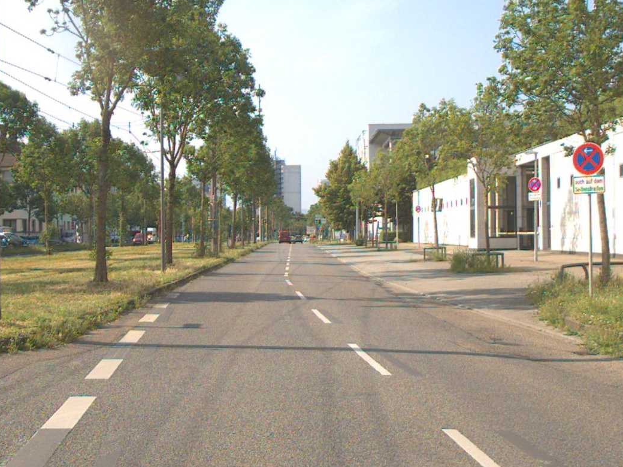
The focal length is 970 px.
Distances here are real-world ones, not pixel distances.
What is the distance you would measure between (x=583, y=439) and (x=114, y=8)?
1586cm

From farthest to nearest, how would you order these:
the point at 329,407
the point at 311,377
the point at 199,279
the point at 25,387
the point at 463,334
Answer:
the point at 199,279 > the point at 463,334 > the point at 311,377 > the point at 25,387 > the point at 329,407

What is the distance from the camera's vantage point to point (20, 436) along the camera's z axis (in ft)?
24.5

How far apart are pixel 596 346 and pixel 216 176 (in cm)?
3779

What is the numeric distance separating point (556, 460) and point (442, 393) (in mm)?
2881

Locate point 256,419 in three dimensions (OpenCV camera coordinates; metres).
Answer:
(-0.47, 1.51, 8.24)

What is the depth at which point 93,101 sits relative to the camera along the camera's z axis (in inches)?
918

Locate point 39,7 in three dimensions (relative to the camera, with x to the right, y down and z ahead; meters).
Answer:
(-6.36, -5.06, 22.33)

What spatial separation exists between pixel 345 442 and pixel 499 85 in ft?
61.1

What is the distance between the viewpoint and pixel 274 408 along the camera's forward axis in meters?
8.80

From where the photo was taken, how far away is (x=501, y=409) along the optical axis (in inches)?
354

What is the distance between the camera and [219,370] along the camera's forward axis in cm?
1118

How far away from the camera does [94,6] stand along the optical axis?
794 inches

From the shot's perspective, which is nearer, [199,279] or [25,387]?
[25,387]

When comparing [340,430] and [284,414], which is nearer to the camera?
[340,430]

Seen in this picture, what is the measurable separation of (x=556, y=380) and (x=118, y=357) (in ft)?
17.7

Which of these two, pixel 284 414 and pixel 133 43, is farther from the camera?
pixel 133 43

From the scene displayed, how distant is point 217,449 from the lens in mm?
7108

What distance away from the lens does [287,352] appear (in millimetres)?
13059

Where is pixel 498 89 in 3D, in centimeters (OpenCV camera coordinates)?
(468, -346, 2462)

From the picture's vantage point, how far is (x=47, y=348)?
1231 centimetres

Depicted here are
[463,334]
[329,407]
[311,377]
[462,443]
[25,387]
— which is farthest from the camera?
[463,334]

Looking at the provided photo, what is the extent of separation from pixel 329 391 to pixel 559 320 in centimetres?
834
